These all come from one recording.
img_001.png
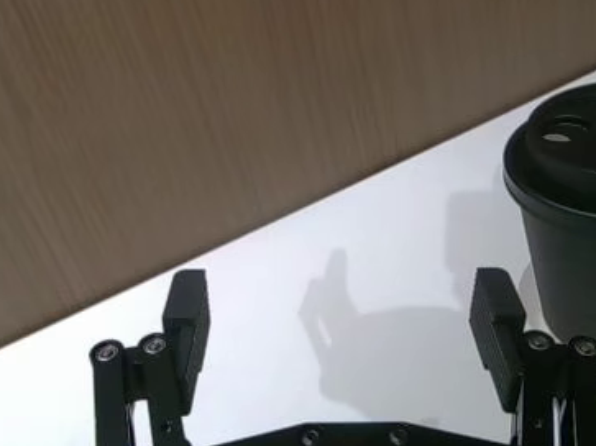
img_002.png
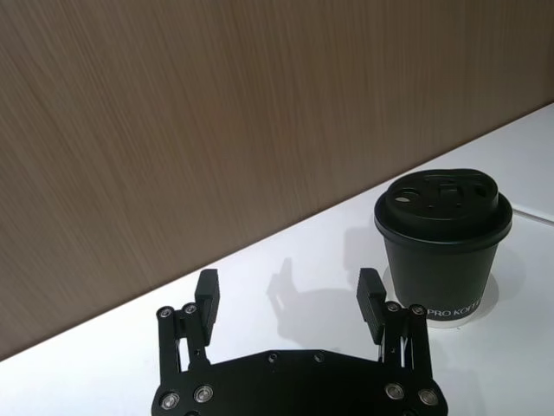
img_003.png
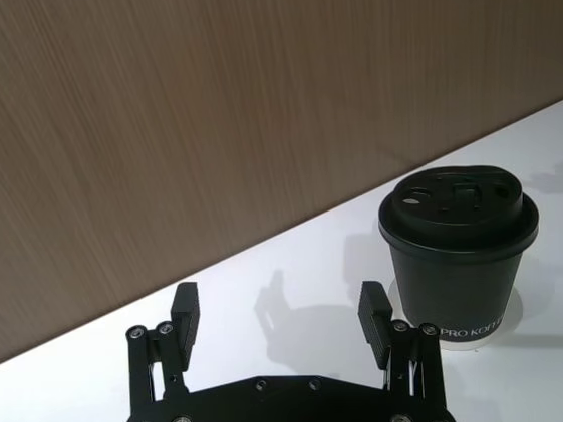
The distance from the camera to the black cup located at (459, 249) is 20.7 cm.
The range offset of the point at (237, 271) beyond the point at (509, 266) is 17.1 cm.
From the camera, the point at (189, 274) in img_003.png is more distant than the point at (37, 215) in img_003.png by 9.3 cm.
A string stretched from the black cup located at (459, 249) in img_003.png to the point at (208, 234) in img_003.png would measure 25.8 cm.
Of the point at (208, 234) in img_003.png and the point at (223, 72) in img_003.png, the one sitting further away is the point at (208, 234) in img_003.png.
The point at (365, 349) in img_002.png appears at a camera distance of 26.7 cm.
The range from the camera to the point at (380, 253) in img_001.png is 37.5 cm.
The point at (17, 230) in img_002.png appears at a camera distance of 30.6 cm.
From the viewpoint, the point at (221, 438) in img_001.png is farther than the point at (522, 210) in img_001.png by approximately 6.4 cm.
